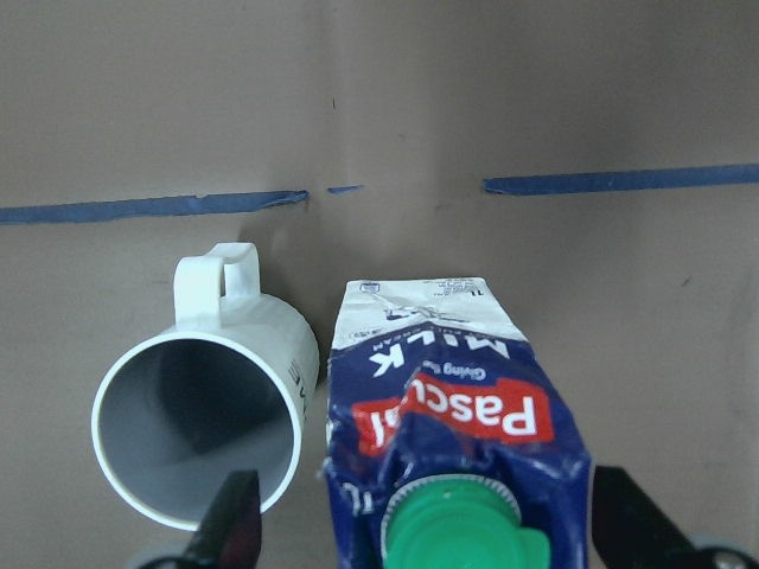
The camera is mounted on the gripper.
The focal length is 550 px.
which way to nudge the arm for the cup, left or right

left

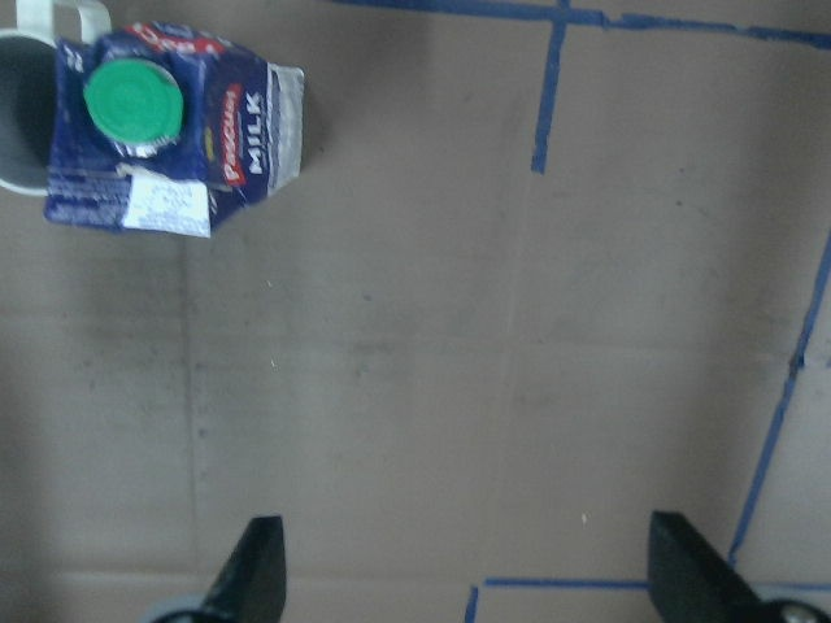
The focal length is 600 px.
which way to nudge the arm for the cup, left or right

left

